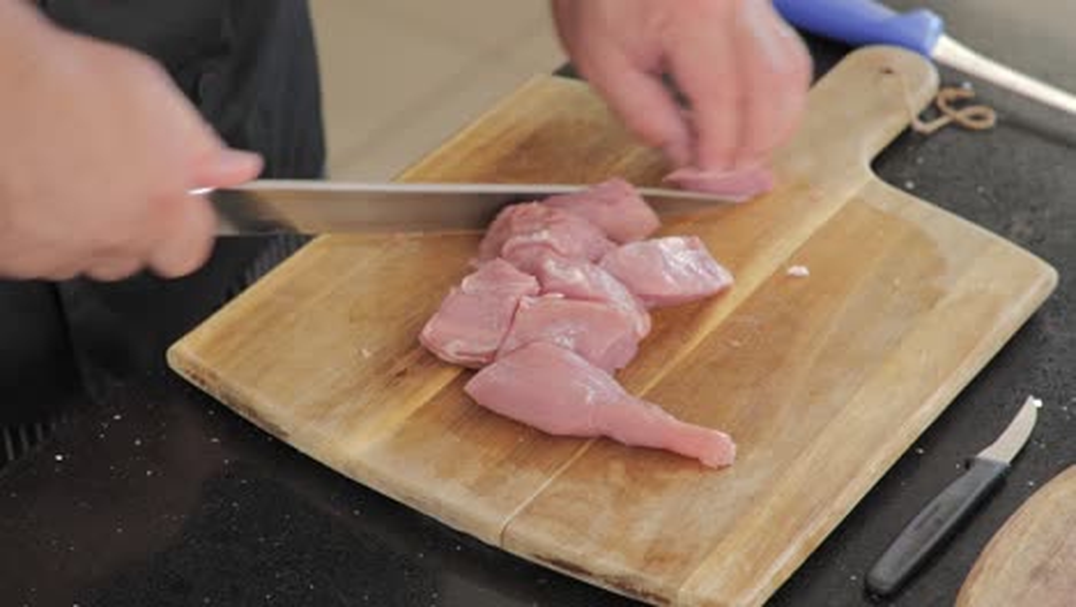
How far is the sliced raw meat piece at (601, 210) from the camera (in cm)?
127.2
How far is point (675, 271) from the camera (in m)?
1.240
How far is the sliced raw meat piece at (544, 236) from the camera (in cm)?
125.1
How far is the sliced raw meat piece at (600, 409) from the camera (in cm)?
117.1
